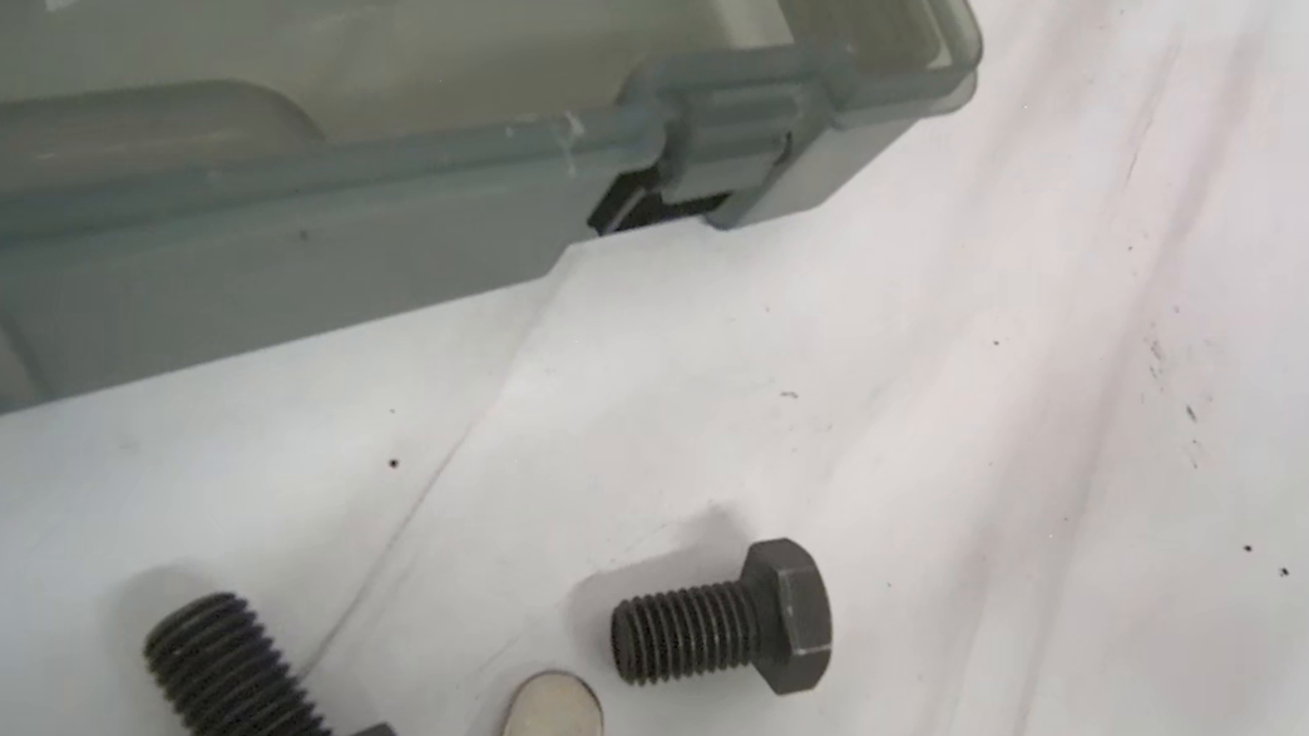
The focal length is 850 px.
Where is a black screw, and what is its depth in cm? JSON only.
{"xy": [751, 621], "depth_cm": 13.6}
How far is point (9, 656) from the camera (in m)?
0.107
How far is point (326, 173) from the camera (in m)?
0.089
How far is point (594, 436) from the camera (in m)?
0.150
